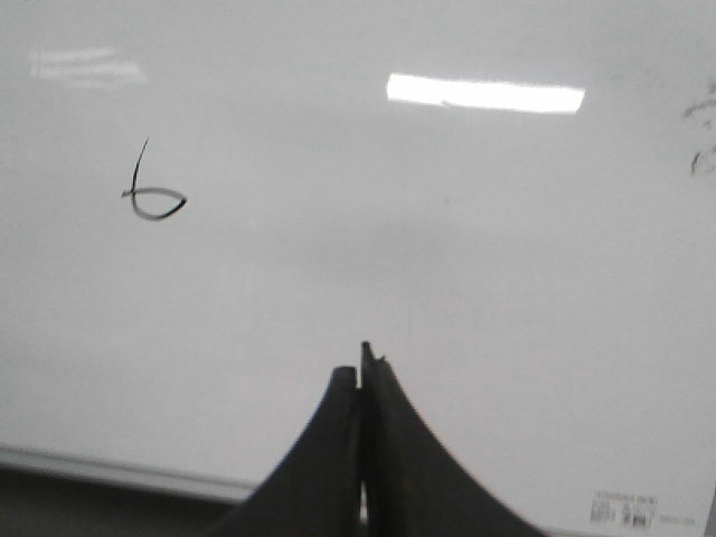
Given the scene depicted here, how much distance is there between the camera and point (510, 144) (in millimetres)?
379

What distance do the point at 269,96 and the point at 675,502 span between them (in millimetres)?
424

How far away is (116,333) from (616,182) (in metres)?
0.40

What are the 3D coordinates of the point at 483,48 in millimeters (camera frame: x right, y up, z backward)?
(86, 137, -368)

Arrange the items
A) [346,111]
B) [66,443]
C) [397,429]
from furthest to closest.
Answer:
[66,443] → [346,111] → [397,429]

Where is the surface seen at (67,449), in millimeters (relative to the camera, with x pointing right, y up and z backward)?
(-250, -169, -485)

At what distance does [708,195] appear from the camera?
1.209 feet

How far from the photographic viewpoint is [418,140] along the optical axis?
0.39 metres

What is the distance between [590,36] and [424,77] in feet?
0.35

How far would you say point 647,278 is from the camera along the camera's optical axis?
15.12 inches

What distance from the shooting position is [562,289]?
0.39 metres

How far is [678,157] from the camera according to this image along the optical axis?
36.6cm

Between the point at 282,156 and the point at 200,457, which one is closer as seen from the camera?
the point at 282,156

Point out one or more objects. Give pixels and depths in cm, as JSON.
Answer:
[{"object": "whiteboard", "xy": [502, 279], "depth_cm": 39.9}]

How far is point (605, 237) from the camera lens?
1.256 ft

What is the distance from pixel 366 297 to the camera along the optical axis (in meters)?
0.42

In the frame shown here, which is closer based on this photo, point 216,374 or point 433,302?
point 433,302

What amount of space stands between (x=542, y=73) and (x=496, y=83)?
30mm
